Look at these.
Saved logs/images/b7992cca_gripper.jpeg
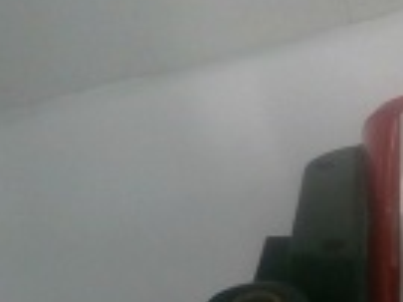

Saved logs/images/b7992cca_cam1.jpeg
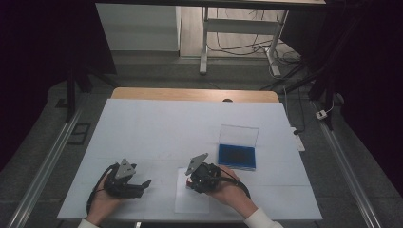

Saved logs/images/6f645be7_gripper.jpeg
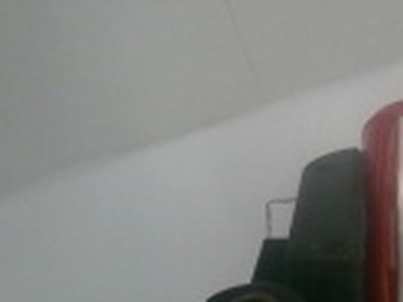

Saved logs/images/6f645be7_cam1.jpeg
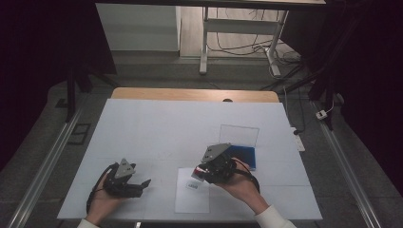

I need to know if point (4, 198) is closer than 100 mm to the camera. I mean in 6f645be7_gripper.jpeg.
No.
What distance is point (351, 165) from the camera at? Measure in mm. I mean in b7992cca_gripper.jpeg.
101
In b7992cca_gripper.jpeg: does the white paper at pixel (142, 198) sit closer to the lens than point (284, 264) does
No.
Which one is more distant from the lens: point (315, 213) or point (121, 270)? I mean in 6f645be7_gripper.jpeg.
point (121, 270)
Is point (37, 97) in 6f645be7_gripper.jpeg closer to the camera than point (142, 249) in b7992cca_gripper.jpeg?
No.
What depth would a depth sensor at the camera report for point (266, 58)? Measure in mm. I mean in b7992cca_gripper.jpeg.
147
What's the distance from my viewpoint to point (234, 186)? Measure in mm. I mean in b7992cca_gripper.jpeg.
140
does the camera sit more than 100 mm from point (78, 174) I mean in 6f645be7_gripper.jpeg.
Yes.
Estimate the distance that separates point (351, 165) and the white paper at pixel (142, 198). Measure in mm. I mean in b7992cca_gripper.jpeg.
56
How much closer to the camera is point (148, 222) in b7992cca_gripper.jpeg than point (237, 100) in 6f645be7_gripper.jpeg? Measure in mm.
66
